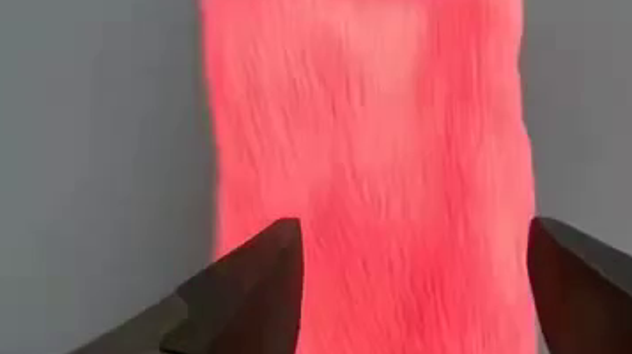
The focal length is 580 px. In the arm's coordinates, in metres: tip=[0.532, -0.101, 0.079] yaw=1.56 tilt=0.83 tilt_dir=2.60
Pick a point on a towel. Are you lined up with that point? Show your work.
Towel: pixel (367, 177)
Going straight down, the gripper lands at: (310, 276)
Error right in the image ≈ 0.014 m
Error up in the image ≈ 0.027 m
Image right, in the arm's axes = (cos(yaw), sin(yaw)) = (cos(1.56), sin(1.56)) = (0.011, 1.000)
Image up, in the arm's axes = (-sin(yaw), cos(yaw)) = (-1.000, 0.011)
Move = error right × image right + error up × image up = 0.014 × (0.011, 1.000) + 0.027 × (-1.000, 0.011) = (-0.027, 0.014) m
New position = tip + move = (0.532, -0.101) + (-0.027, 0.014) = (0.505, -0.087) m
Distance to move = √((-0.027)² + 0.014²) = 0.030 m
Lined up (within 0.02 m)? 0.030 ≥ 0.02, so no
